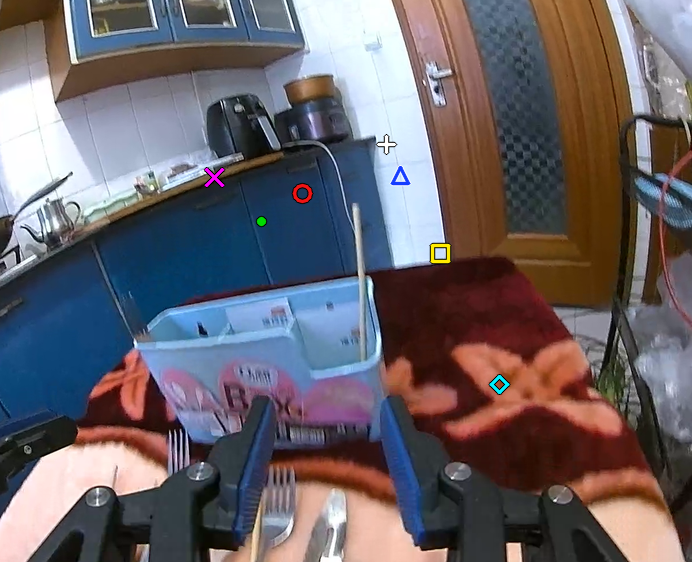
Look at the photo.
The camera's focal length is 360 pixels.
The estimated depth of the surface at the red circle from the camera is 120 cm.
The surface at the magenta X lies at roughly 86 cm from the camera.
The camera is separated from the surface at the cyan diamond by 28 cm.
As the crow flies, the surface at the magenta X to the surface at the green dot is 23 cm.
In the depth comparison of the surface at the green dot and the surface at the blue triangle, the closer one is the surface at the green dot.
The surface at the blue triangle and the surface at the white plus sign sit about 15 cm from each other.
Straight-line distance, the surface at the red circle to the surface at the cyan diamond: 104 cm.
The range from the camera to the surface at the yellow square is 161 cm.
